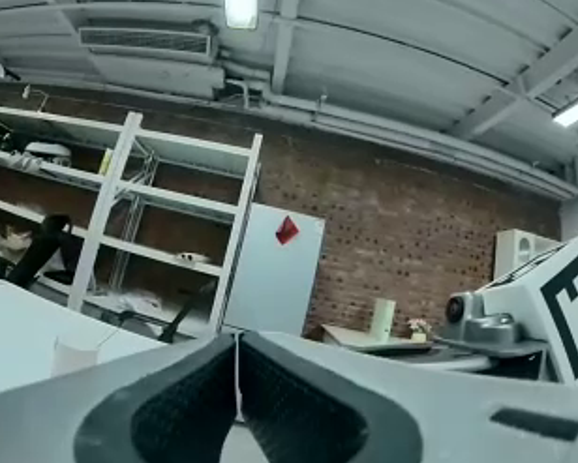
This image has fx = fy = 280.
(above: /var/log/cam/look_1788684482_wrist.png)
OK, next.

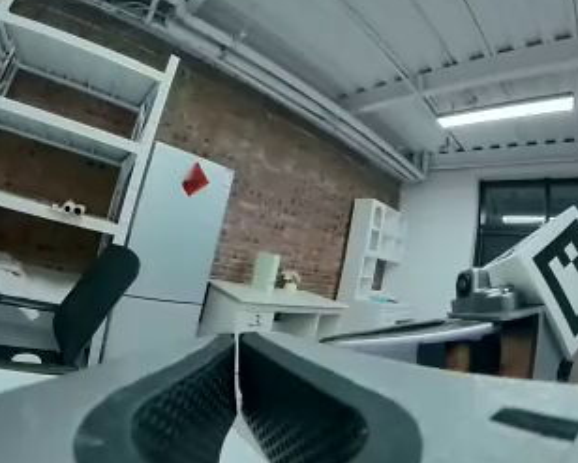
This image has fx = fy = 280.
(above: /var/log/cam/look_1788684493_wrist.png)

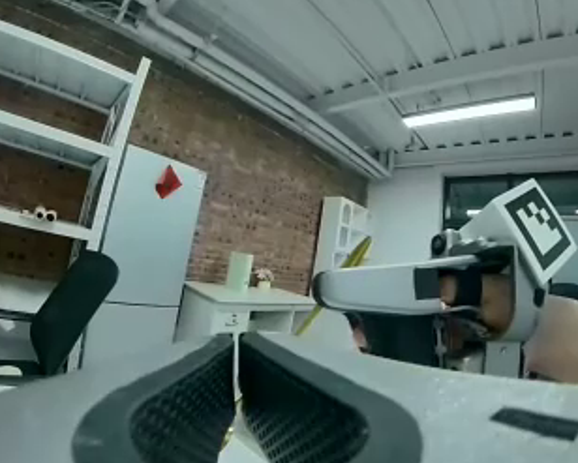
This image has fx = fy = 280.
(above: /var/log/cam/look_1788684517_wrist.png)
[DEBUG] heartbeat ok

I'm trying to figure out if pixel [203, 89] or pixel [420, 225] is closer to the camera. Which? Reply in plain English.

Closer: pixel [203, 89]

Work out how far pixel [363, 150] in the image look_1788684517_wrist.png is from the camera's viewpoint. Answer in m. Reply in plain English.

Its depth is about 3.45 m.

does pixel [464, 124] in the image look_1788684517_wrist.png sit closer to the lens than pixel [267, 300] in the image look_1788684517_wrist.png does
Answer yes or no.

No

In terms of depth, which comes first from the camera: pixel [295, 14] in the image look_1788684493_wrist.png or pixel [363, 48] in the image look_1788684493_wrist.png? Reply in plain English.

Pixel [295, 14] in the image look_1788684493_wrist.png is closer to the camera.

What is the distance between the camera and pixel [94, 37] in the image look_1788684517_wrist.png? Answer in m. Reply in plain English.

Close to 1.46 m.

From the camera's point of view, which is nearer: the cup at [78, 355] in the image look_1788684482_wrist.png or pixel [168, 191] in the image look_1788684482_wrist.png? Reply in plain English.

Should be the cup at [78, 355] in the image look_1788684482_wrist.png.

